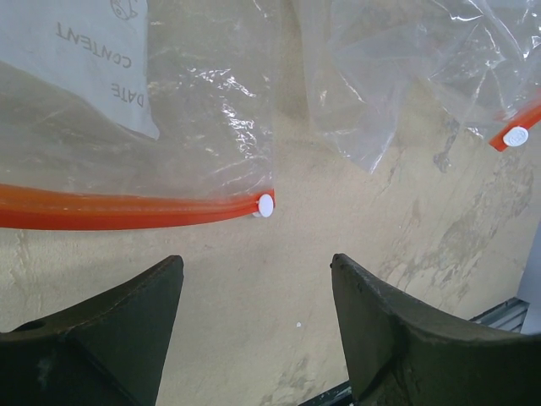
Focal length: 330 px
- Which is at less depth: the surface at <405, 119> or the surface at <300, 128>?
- The surface at <300, 128>
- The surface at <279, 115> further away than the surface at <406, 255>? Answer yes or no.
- No
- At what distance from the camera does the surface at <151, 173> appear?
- 19.0 cm
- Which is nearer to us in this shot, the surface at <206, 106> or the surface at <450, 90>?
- The surface at <206, 106>
